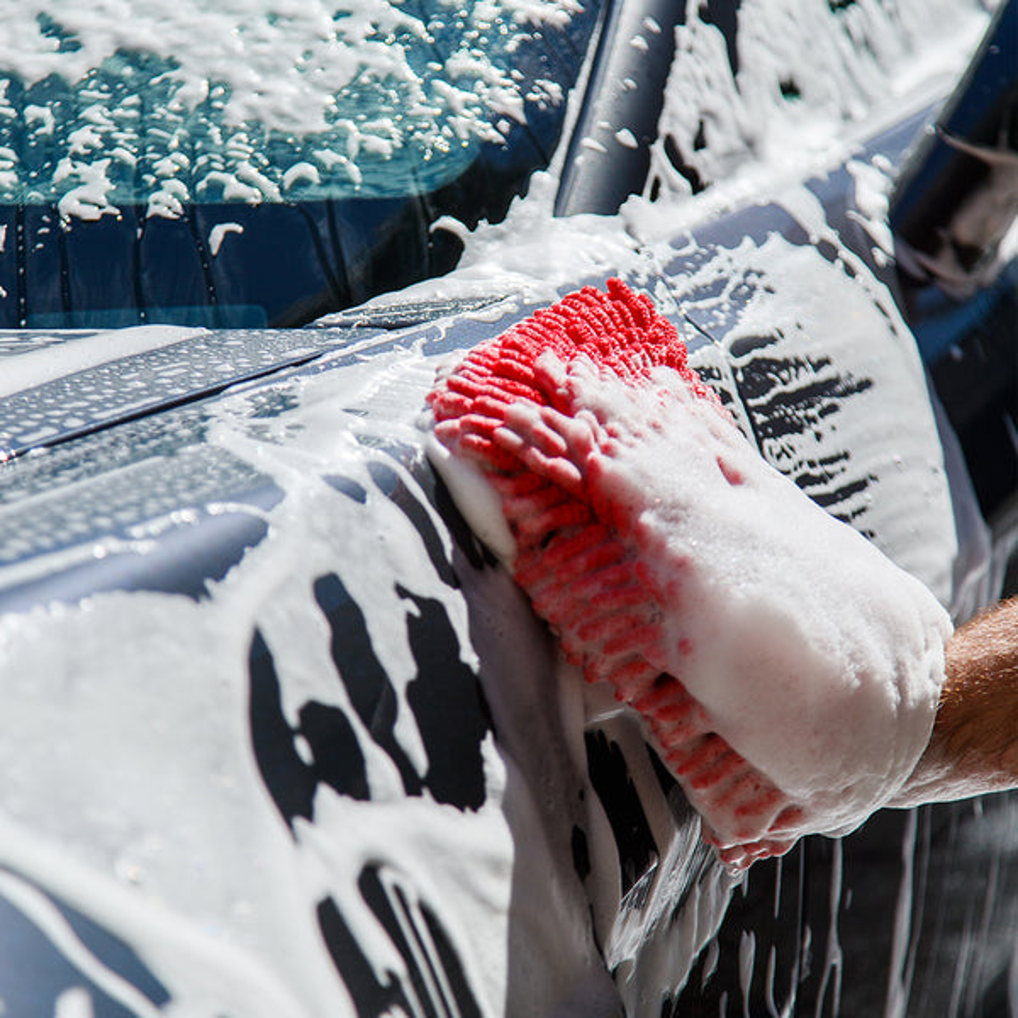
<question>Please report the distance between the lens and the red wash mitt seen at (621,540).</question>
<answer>75.8 centimetres</answer>
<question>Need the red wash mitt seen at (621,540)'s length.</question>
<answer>23.0 centimetres</answer>
